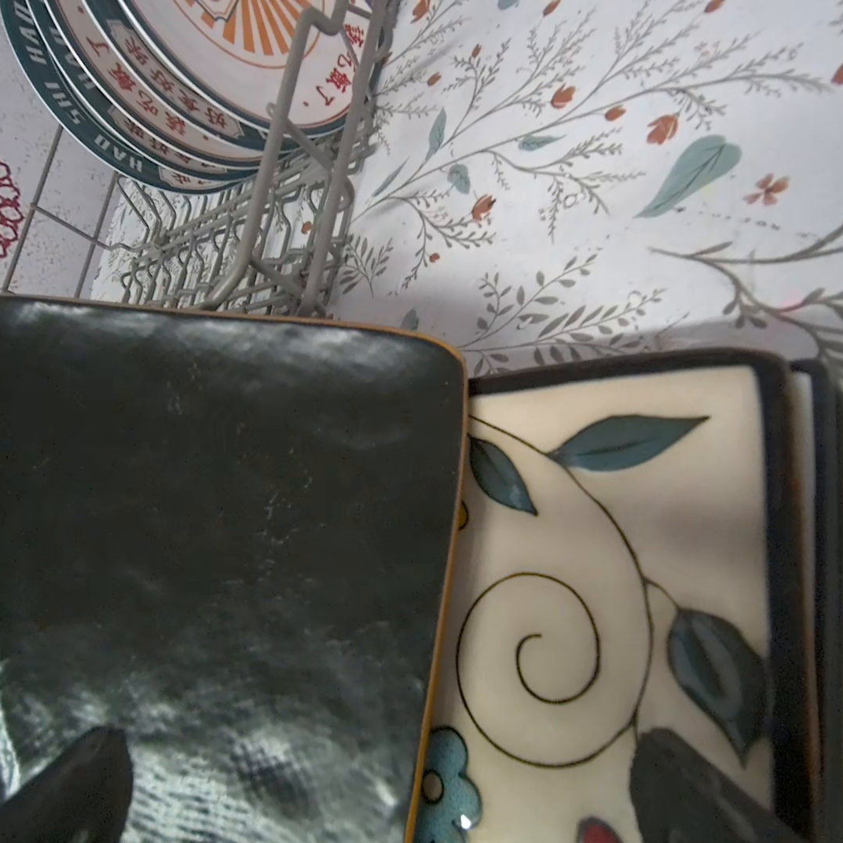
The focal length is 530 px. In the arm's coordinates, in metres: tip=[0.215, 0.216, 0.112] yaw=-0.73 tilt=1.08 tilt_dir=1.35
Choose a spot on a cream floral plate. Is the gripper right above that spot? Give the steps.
Cream floral plate: pixel (626, 620)
Where the gripper would land: (543, 740)
Gap right in the picture ~ 0.026 m
Gap up in the picture ~ 0.026 m
Picture right, in the arm's axes = (cos(yaw), sin(yaw)) = (cos(-0.73), sin(-0.73)) = (0.745, -0.667)
Picture up, in the arm's axes = (-sin(yaw), cos(yaw)) = (0.667, 0.745)
Move = gap right * picture right + gap up * picture up = 0.026 * (0.745, -0.667) + 0.026 * (0.667, 0.745) = (0.037, 0.002) m
New position = tip + move = (0.215, 0.216) + (0.037, 0.002) = (0.252, 0.218) m
Length of the move = sqrt(0.037**2 + 0.002**2) = 0.037 m
Lined up (within 0.02 m)? 0.037 >= 0.02, so no
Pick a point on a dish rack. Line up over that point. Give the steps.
Dish rack: pixel (254, 230)
Where the gripper would land: (543, 740)
Gap right in the picture ~ -0.063 m
Gap up in the picture ~ 0.162 m
Picture right, in the arm's axes = (cos(yaw), sin(yaw)) = (cos(-0.73), sin(-0.73)) = (0.745, -0.667)
Picture up, in the arm's axes = (-sin(yaw), cos(yaw)) = (0.667, 0.745)
Move = gap right * picture right + gap up * picture up = -0.063 * (0.745, -0.667) + 0.162 * (0.667, 0.745) = (0.061, 0.163) m
New position = tip + move = (0.215, 0.216) + (0.061, 0.163) = (0.276, 0.379) m
Length of the move = sqrt(0.061**2 + 0.163**2) = 0.174 m
Lined up before moving (within 0.02 m)? 0.174 >= 0.02, so no
